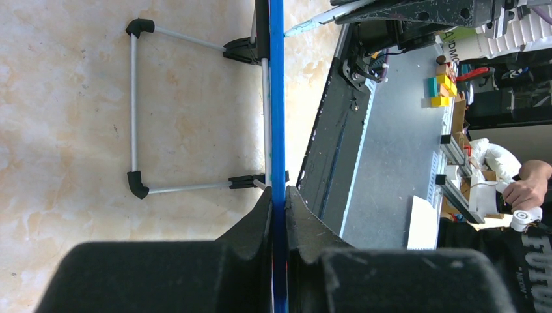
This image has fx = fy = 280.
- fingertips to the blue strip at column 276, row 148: 0.04 meters.
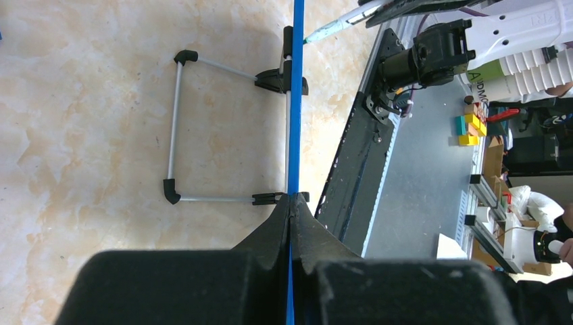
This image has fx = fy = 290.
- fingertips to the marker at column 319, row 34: 0.14 meters.
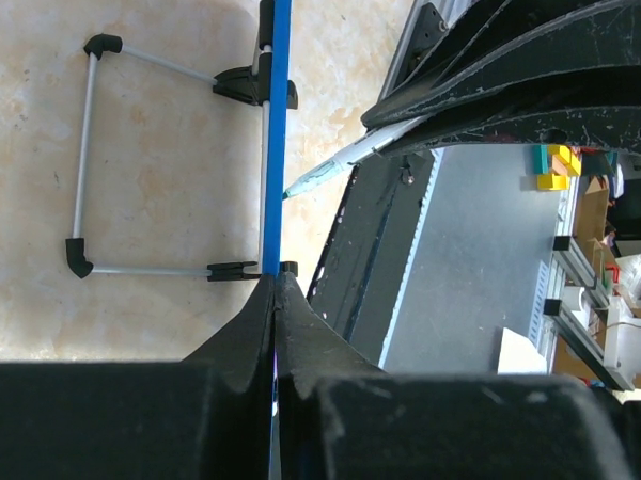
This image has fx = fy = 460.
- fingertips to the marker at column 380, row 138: 0.10 meters.
